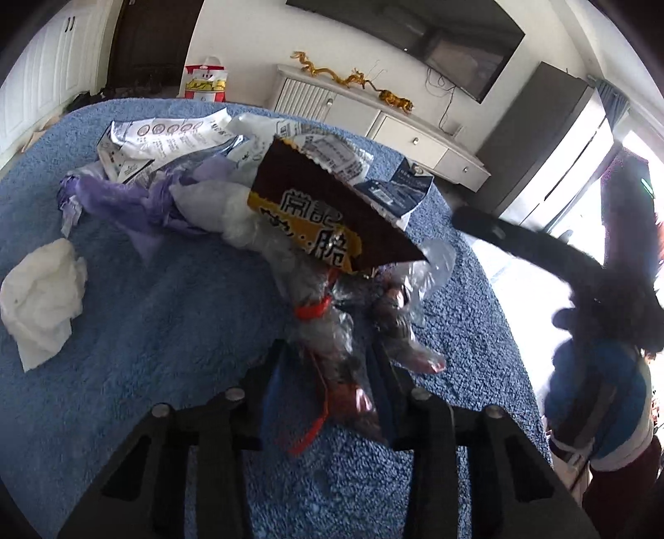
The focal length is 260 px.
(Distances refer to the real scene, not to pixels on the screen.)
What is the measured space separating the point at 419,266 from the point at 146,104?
0.40 m

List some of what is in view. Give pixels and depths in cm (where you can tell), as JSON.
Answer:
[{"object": "wadded white tissue", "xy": [41, 294]}, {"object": "red band", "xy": [312, 310]}, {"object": "crumpled clear plastic wrapper", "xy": [332, 353]}, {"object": "soft purple plastic bag", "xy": [124, 199]}, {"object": "blue shag rug", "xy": [158, 314], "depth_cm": 10.8}, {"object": "stiff brown-and-yellow snack bag", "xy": [316, 216], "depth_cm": 10.7}]

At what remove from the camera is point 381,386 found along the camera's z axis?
0.288 feet

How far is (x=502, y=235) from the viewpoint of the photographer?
0.390 feet

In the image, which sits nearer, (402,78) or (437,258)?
(437,258)

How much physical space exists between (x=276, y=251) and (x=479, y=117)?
7.668 feet

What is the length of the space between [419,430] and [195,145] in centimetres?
23.9

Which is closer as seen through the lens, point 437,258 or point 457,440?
point 457,440

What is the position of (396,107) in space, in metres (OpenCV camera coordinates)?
(0.454, -1.132, 1.357)

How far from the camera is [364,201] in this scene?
0.09 m

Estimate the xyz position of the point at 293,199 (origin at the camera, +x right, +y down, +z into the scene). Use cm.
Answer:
(-1.5, -3.4, 10.4)

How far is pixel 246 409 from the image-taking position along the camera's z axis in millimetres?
72

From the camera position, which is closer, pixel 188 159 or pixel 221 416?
pixel 221 416

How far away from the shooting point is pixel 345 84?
1.21 m

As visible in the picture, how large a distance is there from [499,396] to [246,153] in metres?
0.27

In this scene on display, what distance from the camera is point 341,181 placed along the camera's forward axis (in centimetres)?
8.9

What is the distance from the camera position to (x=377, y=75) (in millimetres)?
1236

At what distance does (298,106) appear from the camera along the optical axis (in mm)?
1159
